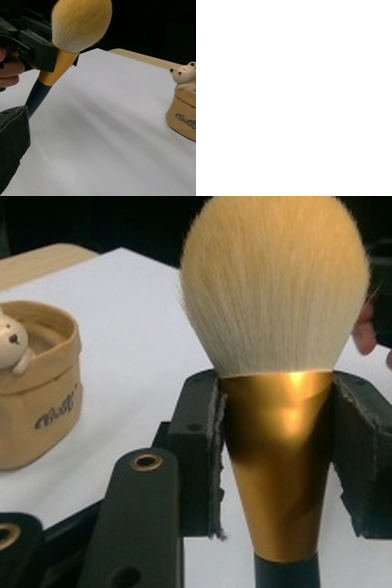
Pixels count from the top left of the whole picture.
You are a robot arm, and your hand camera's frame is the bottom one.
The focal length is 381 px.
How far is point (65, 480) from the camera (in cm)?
24.0
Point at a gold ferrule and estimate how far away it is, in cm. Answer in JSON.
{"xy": [282, 450], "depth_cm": 8.2}
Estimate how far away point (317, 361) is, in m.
0.083
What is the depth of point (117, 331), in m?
0.383
